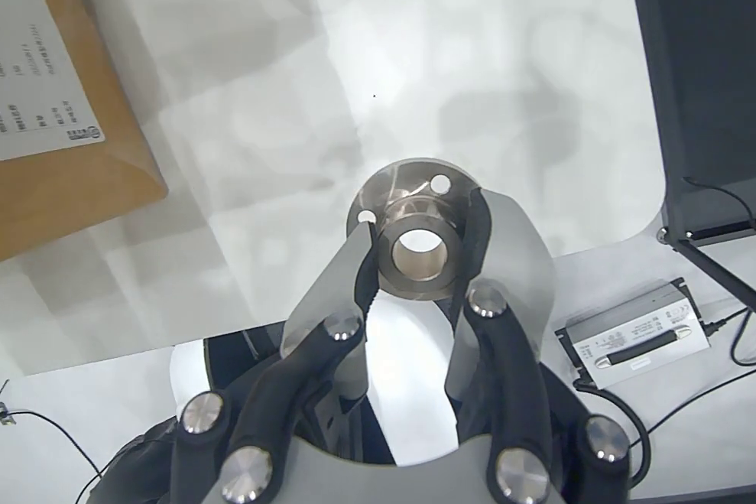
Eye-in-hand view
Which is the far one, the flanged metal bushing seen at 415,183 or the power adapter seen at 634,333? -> power adapter
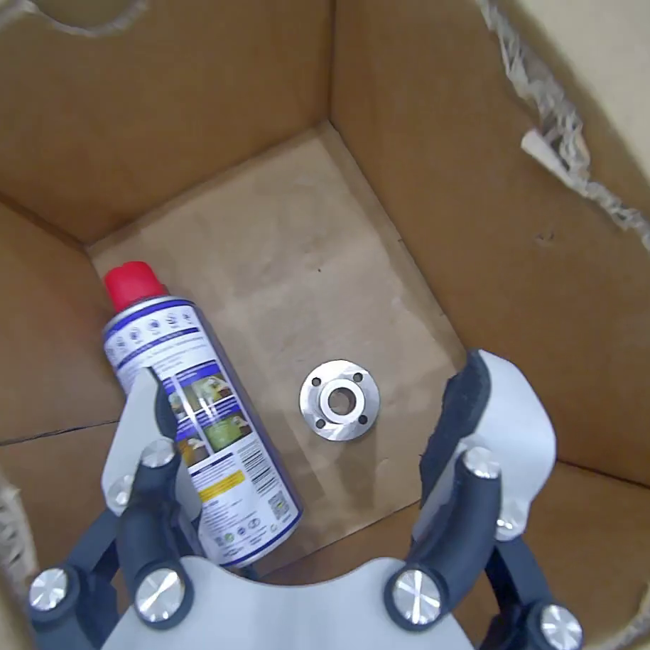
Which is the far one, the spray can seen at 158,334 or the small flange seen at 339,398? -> small flange
